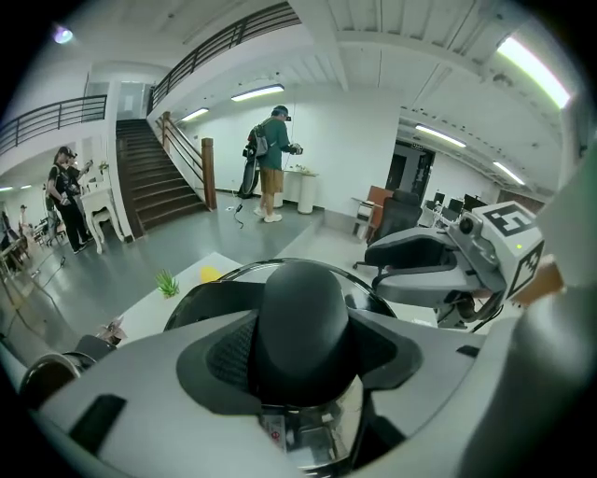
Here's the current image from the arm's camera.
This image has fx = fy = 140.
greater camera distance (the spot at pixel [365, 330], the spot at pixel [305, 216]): the spot at pixel [305, 216]
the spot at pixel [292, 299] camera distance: 0.10 metres
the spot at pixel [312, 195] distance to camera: 2.54 metres
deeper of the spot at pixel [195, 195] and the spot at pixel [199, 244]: the spot at pixel [195, 195]
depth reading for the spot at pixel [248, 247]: 1.55 metres
